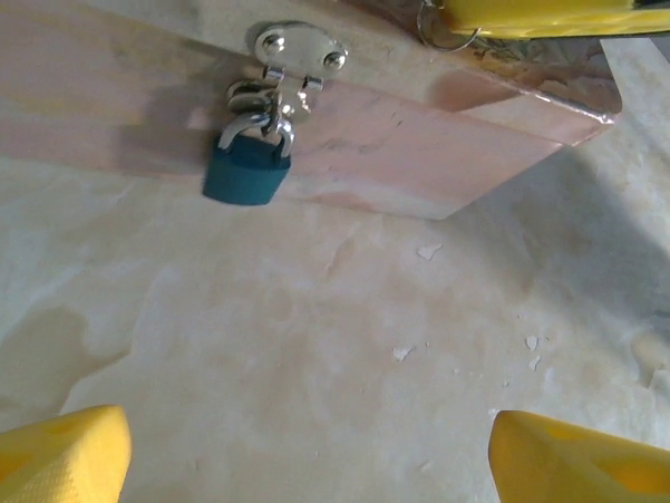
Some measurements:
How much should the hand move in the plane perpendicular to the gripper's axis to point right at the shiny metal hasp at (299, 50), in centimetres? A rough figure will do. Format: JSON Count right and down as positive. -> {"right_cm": 0, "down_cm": -7}
